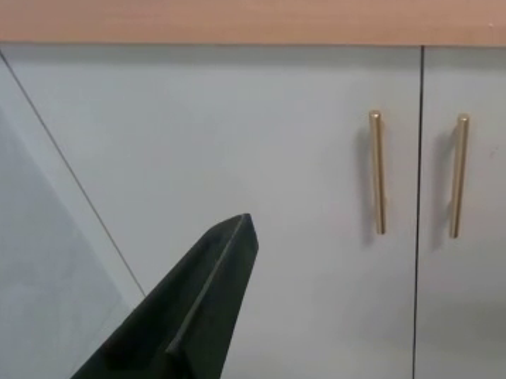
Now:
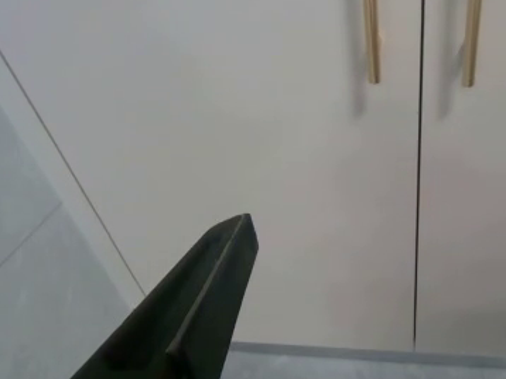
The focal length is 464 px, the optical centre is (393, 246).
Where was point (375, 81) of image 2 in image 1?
[381, 231]
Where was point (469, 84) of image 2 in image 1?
[455, 233]
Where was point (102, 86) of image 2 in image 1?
[162, 221]
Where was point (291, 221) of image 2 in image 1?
[311, 313]
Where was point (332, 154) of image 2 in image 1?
[346, 270]
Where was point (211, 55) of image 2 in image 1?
[251, 205]
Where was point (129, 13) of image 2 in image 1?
[189, 178]
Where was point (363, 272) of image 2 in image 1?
[370, 349]
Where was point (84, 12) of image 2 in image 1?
[154, 176]
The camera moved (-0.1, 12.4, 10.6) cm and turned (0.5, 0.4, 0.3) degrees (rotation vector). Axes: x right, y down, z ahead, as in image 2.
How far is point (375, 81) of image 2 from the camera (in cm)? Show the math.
Same point in image 1: (381, 231)
Lens distortion: small
Without the rotation = (381, 231) rotated by (-0.5, -0.4, -0.3) degrees = (378, 235)
Shift in y = 235 − 81 = 154 px
Pixels from centre = 235 − 246 = -11 px
Depth = (focal length × move down − pixels from centre × move ahead) ÷ shift = (464 × 12.4 − (-11) × 10.6) ÷ 154 = (5753.6 − (-116.6)) ÷ 154 = 5870.2 ÷ 154 = 38.1 cm
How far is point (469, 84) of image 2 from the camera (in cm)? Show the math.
Same point in image 1: (455, 233)
Lens distortion: small
Without the rotation = (455, 233) rotated by (-0.5, -0.4, -0.3) degrees = (452, 237)
Shift in y = 237 − 84 = 153 px
Pixels from centre = 237 − 246 = -9 px
Depth = (focal length × move down − pixels from centre × move ahead) ÷ shift = (464 × 12.4 − (-9) × 10.6) ÷ 153 = (5753.6 − (-95.4)) ÷ 153 = 5849 ÷ 153 = 38.2 cm
